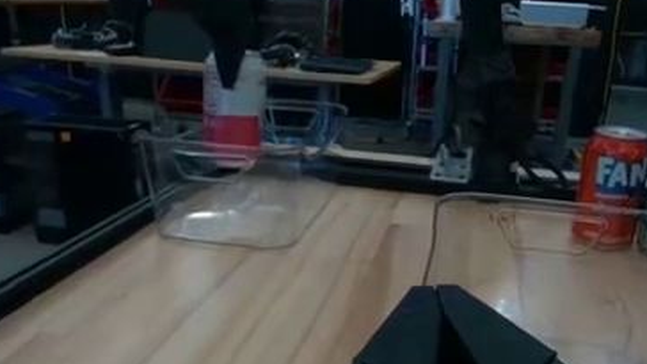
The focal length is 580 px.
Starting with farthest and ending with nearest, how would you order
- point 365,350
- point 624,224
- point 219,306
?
point 624,224
point 219,306
point 365,350

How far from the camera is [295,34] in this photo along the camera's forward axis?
300.2 centimetres

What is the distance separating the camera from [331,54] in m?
3.213

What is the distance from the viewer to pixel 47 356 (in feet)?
1.338

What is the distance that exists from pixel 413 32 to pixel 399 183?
2993mm

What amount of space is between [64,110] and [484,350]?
11.499 ft

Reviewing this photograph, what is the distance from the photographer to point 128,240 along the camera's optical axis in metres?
0.601

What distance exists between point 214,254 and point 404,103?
3.393 metres

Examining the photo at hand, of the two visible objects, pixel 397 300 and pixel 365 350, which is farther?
pixel 397 300

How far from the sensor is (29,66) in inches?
135.68

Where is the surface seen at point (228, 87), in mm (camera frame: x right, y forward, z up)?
(-96, 608, 96)

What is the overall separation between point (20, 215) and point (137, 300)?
2.730 meters

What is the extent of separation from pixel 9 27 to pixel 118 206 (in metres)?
1.727

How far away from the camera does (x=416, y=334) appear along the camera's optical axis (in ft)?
0.264

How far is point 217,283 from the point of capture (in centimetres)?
51.3

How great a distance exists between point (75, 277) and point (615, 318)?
46.5 cm

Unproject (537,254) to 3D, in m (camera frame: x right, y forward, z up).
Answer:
(0.222, 0.575, -0.075)

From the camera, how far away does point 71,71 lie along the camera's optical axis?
11.185ft

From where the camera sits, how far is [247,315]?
460mm

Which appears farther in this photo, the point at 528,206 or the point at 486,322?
the point at 528,206

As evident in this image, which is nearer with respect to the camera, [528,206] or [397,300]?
[397,300]

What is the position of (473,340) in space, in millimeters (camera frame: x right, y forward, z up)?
(21, 78, -22)

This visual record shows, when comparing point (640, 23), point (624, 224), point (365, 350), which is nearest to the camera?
point (365, 350)
